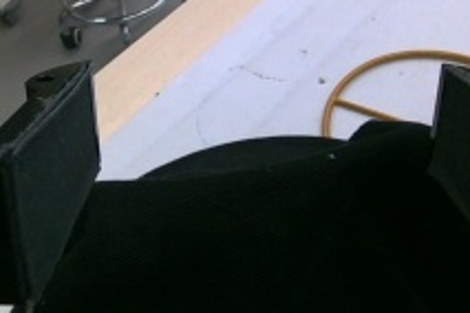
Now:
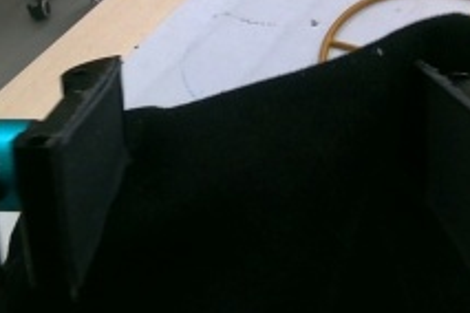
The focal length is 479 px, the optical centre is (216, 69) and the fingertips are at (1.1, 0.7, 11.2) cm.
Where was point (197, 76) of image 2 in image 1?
[210, 125]
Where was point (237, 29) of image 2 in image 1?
[249, 83]
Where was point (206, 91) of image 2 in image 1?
[217, 140]
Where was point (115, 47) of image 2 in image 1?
[138, 92]
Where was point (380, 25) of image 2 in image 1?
[382, 87]
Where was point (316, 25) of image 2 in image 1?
[323, 83]
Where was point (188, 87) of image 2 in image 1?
[201, 135]
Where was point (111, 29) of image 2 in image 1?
[136, 74]
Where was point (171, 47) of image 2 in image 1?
[188, 96]
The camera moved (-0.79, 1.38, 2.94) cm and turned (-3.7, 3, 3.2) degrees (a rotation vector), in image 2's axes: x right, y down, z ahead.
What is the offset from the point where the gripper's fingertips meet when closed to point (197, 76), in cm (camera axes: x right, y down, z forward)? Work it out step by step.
Match in image 1: (210, 125)
Lens distortion: small
Corrected for the turn = (210, 125) rotated by (3.7, -3, -3.2) degrees = (187, 95)
Disparity in y = 95 - 76 = 19 px
Pixels from centre = 95 - 69 = 26 px
Depth = (focal length * move down - pixels from centre * move ahead) / disparity = (479 * 1.38 - 26 * 2.94) / 19 = (661.02 - 76.44) / 19 = 584.58 / 19 = 30.8 cm
Right of the camera = (x - centre x) * depth / focal length = (197 - 216) * 30.8 / 479 = -1.2 cm
Down from the camera = (y - centre y) * depth / focal length = (76 - 69) * 30.8 / 479 = 0.5 cm
Offset = (right, down, depth) - fingertips = (-1.2, 0.5, 30.8) - (1.1, 0.7, 11.2) = (-2.3, -0.2, 19.6) cm
Between the fingers? no
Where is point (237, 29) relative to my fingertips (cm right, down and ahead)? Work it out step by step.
Match in image 1: (249, 83)
Lens distortion: small
Corrected for the turn = (249, 83) rotated by (3.7, -3, -3.2) degrees = (224, 51)
Disparity in y = 51 - 29 = 22 px
Pixels from centre = 51 - 69 = -18 px
Depth = (focal length * move down - pixels from centre * move ahead) / disparity = (479 * 1.38 - (-18) * 2.94) / 22 = (661.02 - (-52.92)) / 22 = 713.94 / 22 = 32.5 cm
Right of the camera = (x - centre x) * depth / focal length = (237 - 216) * 32.5 / 479 = 1.4 cm
Down from the camera = (y - centre y) * depth / focal length = (29 - 69) * 32.5 / 479 = -2.7 cm
Offset = (right, down, depth) - fingertips = (1.4, -2.7, 32.5) - (1.1, 0.7, 11.2) = (0.3, -3.4, 21.3) cm
Between the fingers? no
